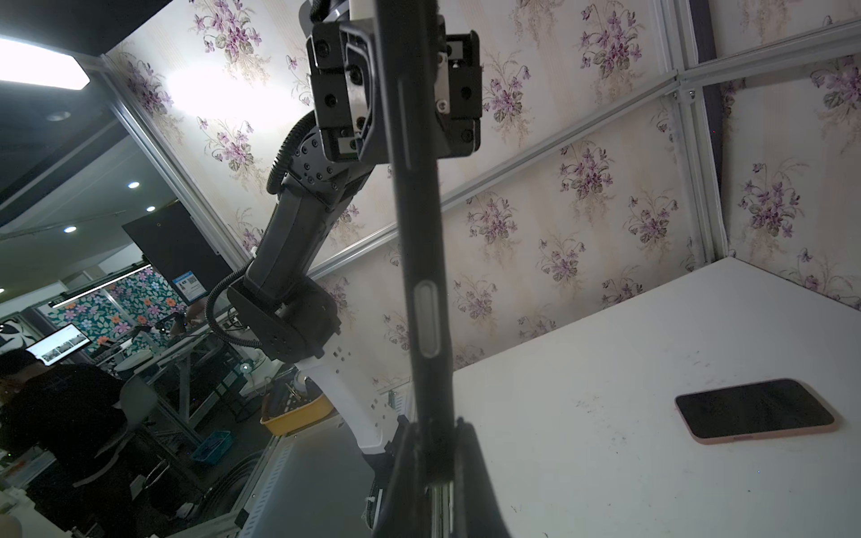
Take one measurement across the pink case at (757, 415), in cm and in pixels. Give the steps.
Actual size ≈ 7.7 cm
Edges: (754, 383), (760, 439)
Size in pixels = √((760 - 754)² + (439 - 383)²) = 56 px
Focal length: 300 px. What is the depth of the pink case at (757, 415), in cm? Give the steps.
Depth = focal length · actual size / size in pixels = 300 · 7.7 / 56 = 41.2 cm
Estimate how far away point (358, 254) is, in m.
0.719
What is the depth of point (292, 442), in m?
0.885
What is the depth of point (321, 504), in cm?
64.7
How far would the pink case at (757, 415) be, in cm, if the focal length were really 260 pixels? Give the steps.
Depth = focal length · actual size / size in pixels = 260 · 7.7 / 56 = 35.8 cm
